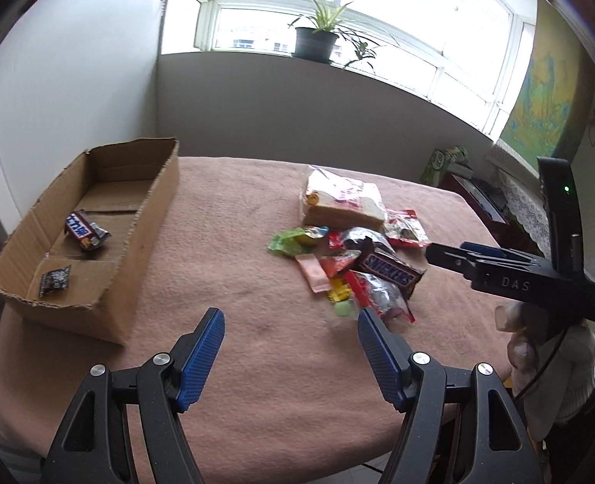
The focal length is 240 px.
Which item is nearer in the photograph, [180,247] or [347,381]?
[347,381]

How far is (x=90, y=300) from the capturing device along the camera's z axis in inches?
5.87

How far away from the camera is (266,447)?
11.6 cm

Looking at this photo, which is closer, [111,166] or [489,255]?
[489,255]

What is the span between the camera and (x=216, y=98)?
642mm

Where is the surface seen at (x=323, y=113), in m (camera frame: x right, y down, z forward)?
(0.094, -0.447, 0.742)

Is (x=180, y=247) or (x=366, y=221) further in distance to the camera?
(x=366, y=221)

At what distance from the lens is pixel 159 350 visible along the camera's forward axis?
14.7 cm

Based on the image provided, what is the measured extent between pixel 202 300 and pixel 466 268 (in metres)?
0.216

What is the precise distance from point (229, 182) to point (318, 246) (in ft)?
0.533

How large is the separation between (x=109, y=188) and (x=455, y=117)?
120.0 cm

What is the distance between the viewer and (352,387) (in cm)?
16.1

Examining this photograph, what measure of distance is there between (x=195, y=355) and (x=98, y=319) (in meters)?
0.098

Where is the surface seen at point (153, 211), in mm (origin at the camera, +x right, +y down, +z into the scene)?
(-140, -31, 201)

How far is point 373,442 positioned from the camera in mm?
127

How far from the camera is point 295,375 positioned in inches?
6.36

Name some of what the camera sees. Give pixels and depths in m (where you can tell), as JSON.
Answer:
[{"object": "potted plant", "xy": [313, 40]}, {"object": "pink cloth", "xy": [234, 208], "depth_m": 0.288}, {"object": "cardboard box", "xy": [149, 232], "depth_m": 0.193}, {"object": "small dark candy", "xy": [55, 281]}, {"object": "green packet", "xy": [291, 241], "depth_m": 0.258}]

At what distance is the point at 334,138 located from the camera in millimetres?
815
